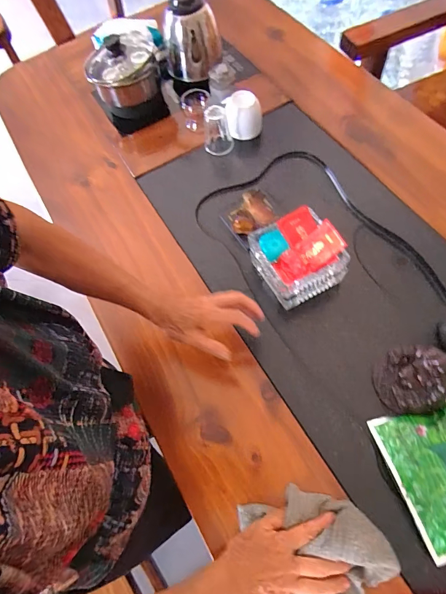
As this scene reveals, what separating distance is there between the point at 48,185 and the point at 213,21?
20.39 inches

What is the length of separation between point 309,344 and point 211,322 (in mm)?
186

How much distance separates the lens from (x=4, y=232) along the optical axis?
355 millimetres

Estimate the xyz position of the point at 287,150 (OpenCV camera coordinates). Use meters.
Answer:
(0.138, -0.311, 0.767)

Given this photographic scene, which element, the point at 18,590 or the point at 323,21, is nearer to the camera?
the point at 18,590

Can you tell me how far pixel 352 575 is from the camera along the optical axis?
1.293 feet

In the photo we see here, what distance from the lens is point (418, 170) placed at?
726mm

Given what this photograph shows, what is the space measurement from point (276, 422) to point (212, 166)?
54.5 centimetres

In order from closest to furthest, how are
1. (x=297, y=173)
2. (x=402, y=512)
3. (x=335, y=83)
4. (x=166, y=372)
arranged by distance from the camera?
(x=402, y=512) < (x=166, y=372) < (x=297, y=173) < (x=335, y=83)

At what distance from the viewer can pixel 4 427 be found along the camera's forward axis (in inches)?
8.85

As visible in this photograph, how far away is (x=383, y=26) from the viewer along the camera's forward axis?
1.047 meters

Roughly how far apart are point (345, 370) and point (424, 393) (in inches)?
4.38

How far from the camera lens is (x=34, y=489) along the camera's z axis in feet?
0.791

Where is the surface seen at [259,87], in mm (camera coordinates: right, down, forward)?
(87, -485, 851)

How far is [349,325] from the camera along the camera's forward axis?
57.1 centimetres

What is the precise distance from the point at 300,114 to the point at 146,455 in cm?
76.5

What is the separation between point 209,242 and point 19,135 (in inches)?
22.09

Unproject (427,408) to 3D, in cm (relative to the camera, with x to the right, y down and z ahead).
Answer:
(28.1, 15.3, 46.4)

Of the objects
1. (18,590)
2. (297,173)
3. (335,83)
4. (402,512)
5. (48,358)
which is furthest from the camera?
(335,83)

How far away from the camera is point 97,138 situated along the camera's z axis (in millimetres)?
833

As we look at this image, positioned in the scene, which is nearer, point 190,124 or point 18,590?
point 18,590

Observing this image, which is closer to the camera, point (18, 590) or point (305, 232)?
point (18, 590)

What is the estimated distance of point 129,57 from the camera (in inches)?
31.68
